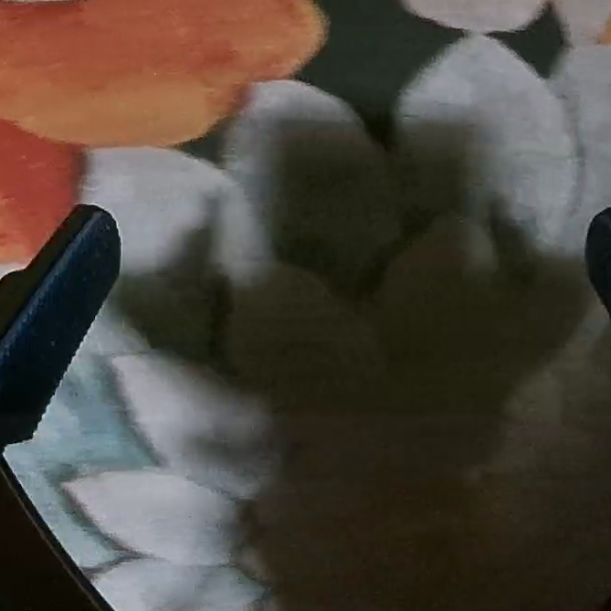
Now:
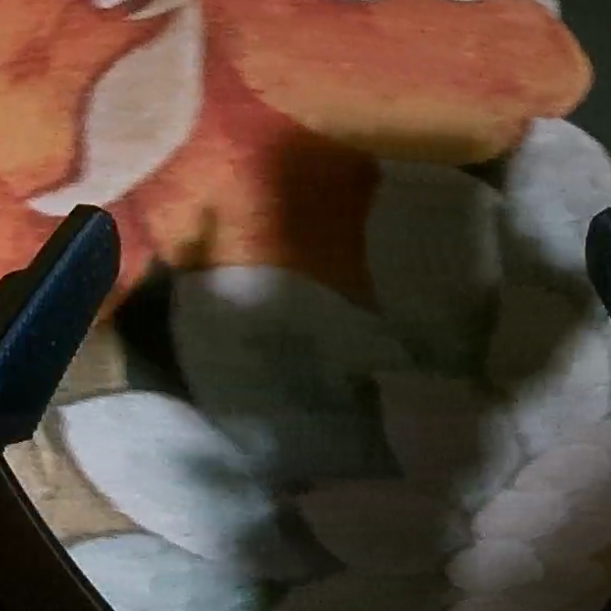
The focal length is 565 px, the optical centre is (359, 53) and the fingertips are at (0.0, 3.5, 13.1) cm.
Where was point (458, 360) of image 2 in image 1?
[200, 344]
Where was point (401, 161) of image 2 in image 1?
[112, 147]
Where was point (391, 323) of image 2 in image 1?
[126, 311]
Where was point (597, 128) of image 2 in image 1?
[337, 82]
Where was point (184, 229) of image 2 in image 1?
out of view
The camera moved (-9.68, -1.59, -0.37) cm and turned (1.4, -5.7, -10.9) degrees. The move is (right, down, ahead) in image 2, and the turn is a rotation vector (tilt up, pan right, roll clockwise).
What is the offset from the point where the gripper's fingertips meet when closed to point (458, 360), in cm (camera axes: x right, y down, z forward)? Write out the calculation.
Match in image 1: (200, 344)
Lens distortion: too large to triangulate
Depth by eye ≈ 18.4 cm
Right of the camera ≈ 3.7 cm
Down from the camera ≈ 11.3 cm
From the fingertips = (right, down, depth) - fingertips = (3.7, 11.3, 18.4) - (0.0, 3.5, 13.1) = (3.7, 7.8, 5.3) cm
Would the fingertips close on that exact spot? no
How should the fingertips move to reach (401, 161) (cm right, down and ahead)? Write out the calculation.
Match in image 1: (112, 147)
Lens distortion: too large to triangulate
Depth by eye ≈ 21.2 cm
Right of the camera = (x - centre x) × depth / focal length = (401 - 359) × 21.2 / 565 = 1.6 cm
Down from the camera = (y - centre y) × depth / focal length = (161 - 53) × 21.2 / 565 = 4.1 cm
From the fingertips = (right, down, depth) - fingertips = (1.6, 4.1, 21.2) - (0.0, 3.5, 13.1) = (1.6, 0.6, 8.1) cm
Would the fingertips close on that exact spot? no
